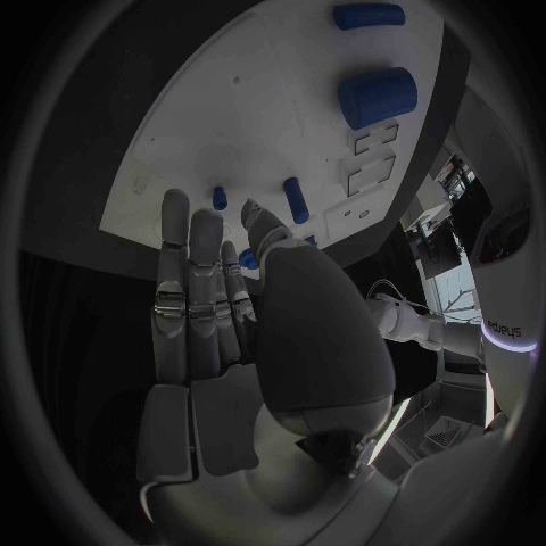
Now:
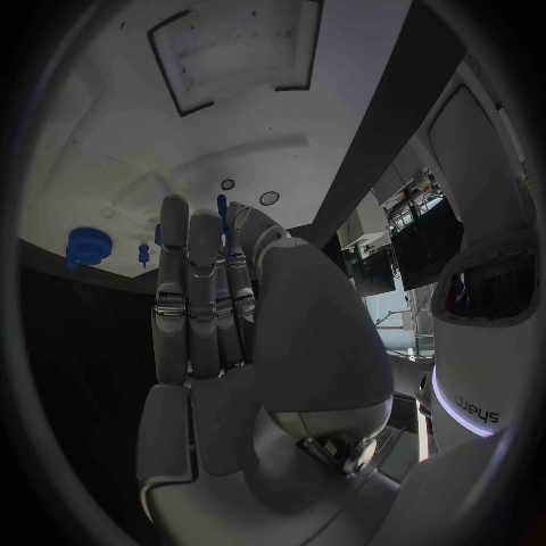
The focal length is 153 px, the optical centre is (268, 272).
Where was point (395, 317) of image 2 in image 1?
[466, 297]
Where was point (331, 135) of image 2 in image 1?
[394, 178]
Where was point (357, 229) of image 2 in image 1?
[417, 209]
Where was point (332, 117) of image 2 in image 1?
[394, 172]
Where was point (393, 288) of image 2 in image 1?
[459, 263]
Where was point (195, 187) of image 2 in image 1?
[333, 216]
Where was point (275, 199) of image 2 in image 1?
[366, 213]
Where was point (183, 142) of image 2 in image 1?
[334, 198]
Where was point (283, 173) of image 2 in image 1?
[372, 201]
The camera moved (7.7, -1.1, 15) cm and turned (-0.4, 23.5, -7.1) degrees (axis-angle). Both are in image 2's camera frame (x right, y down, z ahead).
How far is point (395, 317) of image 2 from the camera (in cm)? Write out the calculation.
Match in image 1: (466, 297)
Lens distortion: too large to triangulate
Depth by eye ≈ 260.6 cm
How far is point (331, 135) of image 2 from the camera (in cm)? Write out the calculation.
Match in image 1: (394, 178)
Lens distortion: too large to triangulate
Depth by eye ≈ 10.5 cm
